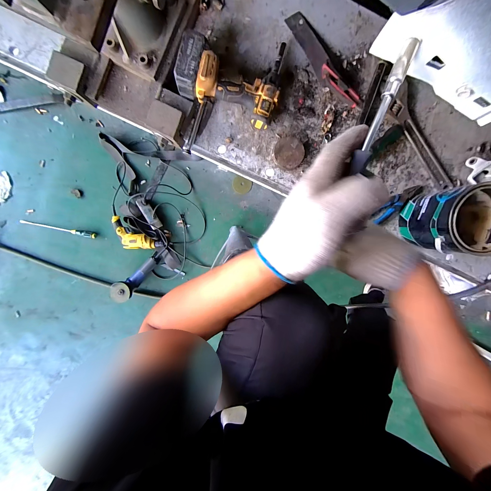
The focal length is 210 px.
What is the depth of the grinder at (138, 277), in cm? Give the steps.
Endpoints: (110, 295), (160, 259)
Actual size ~ 32.6 cm
Size in pixels = sqrt((160 - 110)**2 + (295 - 259)**2) = 62 px
Depth = focal length * actual size / size in pixels = 210 * 32.6 / 62 = 110.4 cm
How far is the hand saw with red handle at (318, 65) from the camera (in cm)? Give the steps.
Endpoints: (291, 14), (353, 107)
Actual size ~ 28.5 cm
Size in pixels = sqrt((353 - 291)**2 + (107 - 14)**2) = 112 px
Depth = focal length * actual size / size in pixels = 210 * 28.5 / 112 = 53.4 cm
